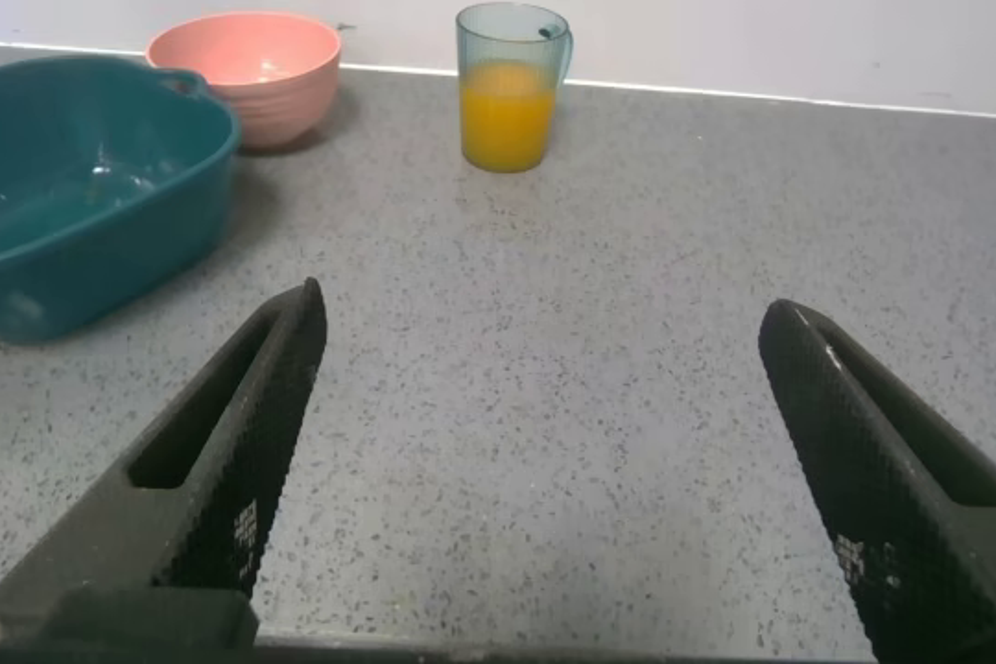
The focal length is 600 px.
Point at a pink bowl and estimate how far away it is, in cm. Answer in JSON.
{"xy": [264, 54], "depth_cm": 53.3}
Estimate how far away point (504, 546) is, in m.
0.27
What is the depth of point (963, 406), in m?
0.35
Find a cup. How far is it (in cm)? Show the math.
Position in the image: (530, 43)
Edges: (461, 89), (560, 85)
Span in the image = √((560 - 461)² + (89 - 85)²) = 99 px
Physical span ≈ 7.6 cm
Depth = focal length × physical span / span in the image = 600 × 7.6 / 99 = 46.1 cm
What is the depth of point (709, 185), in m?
0.50
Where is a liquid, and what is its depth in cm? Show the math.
Position in the image: (506, 89)
Edges: (507, 63), (507, 170)
Span in the image = 170 - 63 = 107 px
Physical span ≈ 8.5 cm
Depth = focal length × physical span / span in the image = 600 × 8.5 / 107 = 47.7 cm
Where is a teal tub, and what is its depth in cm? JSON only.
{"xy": [72, 148], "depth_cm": 43.9}
